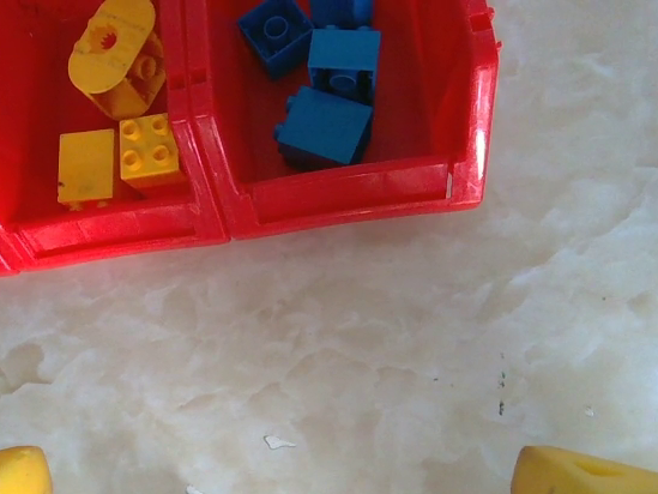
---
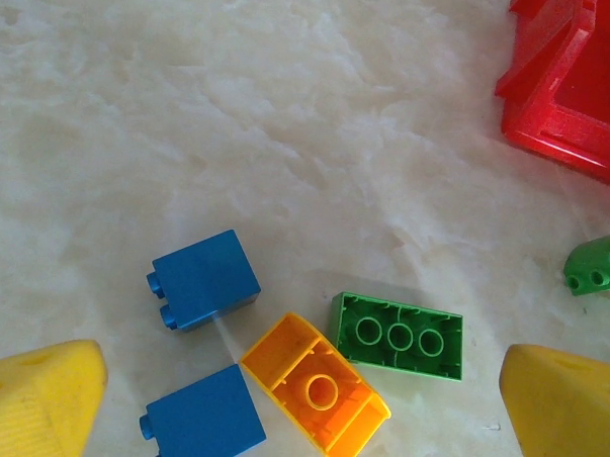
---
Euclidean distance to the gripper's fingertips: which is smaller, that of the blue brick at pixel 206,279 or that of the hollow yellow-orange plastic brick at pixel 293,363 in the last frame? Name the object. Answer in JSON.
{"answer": "hollow yellow-orange plastic brick"}

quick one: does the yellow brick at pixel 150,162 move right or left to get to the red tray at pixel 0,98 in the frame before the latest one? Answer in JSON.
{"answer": "left"}

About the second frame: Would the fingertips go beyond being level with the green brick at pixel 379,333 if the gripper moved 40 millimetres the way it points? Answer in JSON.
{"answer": false}

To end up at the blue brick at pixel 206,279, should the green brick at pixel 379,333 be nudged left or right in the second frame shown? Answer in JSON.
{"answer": "left"}

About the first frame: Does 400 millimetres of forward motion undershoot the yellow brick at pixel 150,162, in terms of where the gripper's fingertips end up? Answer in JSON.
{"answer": false}

